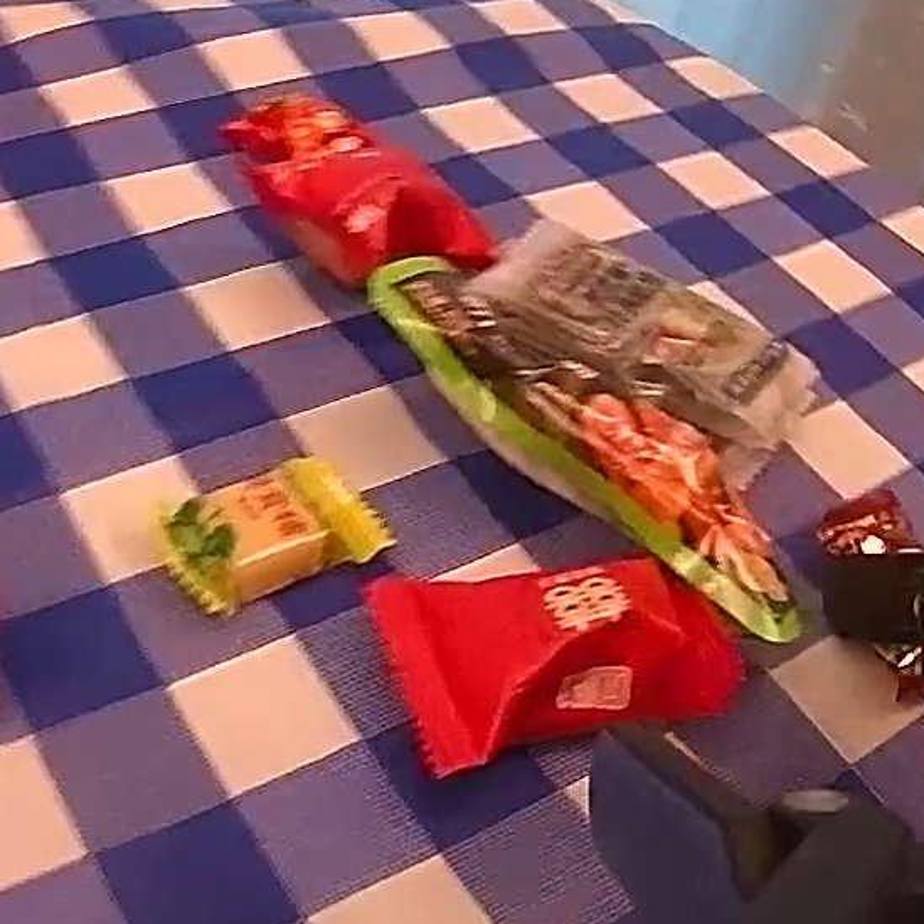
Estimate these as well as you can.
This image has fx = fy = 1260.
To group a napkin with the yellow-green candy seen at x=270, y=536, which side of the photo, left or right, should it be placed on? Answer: left
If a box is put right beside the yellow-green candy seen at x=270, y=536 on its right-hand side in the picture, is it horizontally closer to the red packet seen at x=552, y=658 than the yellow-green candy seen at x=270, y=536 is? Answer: yes
